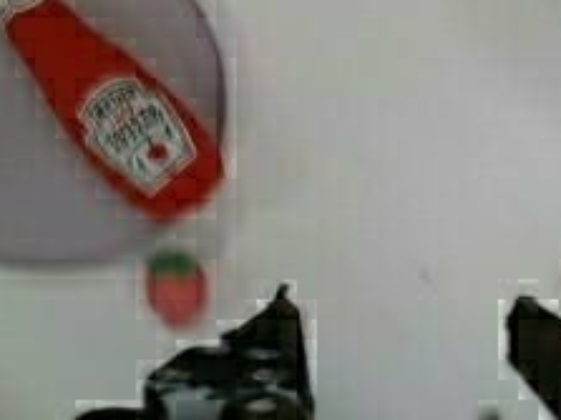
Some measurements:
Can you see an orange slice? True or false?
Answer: false
Give the pixel coordinates of the ketchup. If something is missing from the image, reply "absent".
Answer: x=101, y=106
I'd like the distance from the camera to the spot at x=421, y=71. Round it.
Answer: about 57 cm
